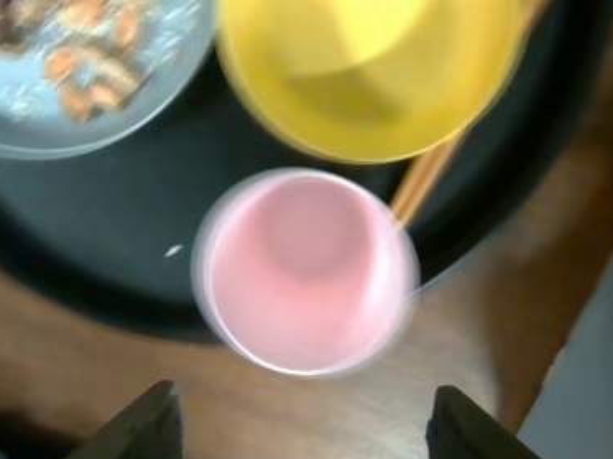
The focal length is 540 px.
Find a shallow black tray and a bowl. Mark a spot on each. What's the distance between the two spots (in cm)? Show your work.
Shallow black tray: pixel (79, 219), depth ≈ 28.2 cm
Bowl: pixel (370, 13), depth ≈ 25.3 cm
Offset across the image ≈ 18.0 cm
Depth offset = 28.2 - 25.3 = 2.9 cm
Distance = √(offset across the image² + depth offset²) = √(18.0² + 2.9²) = 18.2 cm
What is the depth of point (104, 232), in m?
0.283
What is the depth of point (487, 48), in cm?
23.0
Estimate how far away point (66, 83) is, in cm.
26.0
